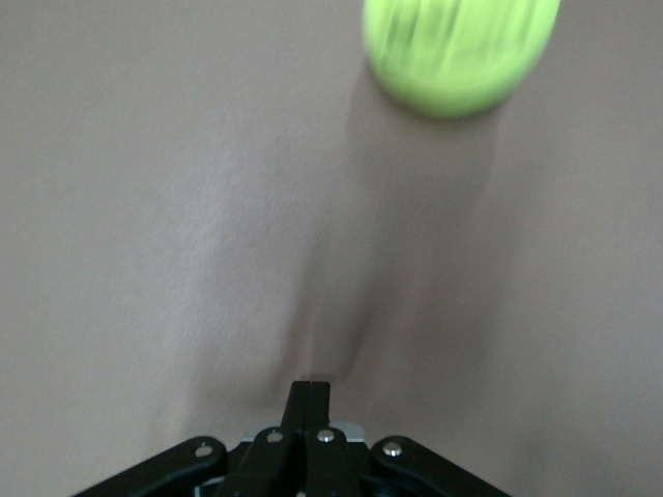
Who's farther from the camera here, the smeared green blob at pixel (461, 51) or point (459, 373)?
That would be point (459, 373).
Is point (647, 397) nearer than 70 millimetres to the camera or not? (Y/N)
N.
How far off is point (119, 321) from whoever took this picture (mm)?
157 millimetres or so.
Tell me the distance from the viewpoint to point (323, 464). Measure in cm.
Close to 10.1 centimetres.
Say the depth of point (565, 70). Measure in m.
0.173 metres from the camera.
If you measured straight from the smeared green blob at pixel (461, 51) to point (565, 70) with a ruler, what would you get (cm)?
About 6.3 centimetres apart.
